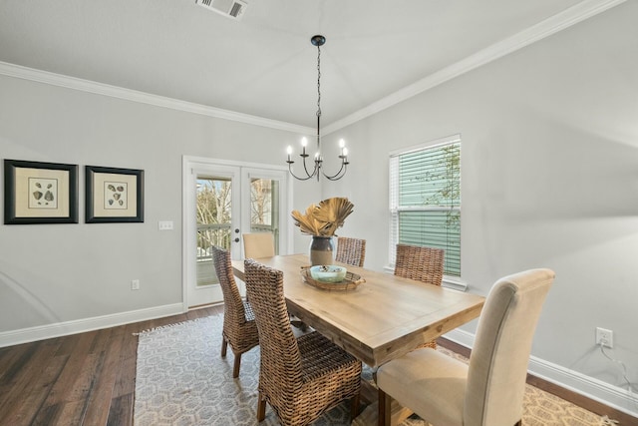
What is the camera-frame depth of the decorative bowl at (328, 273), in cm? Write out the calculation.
Edge pixels: (309, 273), (346, 273)
True span across the line of sight ≈ 26.0 cm
Apparent span = 346 - 309 = 37 px
Focal length ≈ 280 px
Depth = focal length * true span / apparent span = 280 * 26.0 / 37 = 196.8 cm
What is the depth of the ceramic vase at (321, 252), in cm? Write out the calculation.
Edge pixels: (322, 236), (322, 265)
True span across the line of sight ≈ 22.4 cm
Apparent span = 265 - 236 = 29 px
Depth = focal length * true span / apparent span = 280 * 22.4 / 29 = 216.3 cm
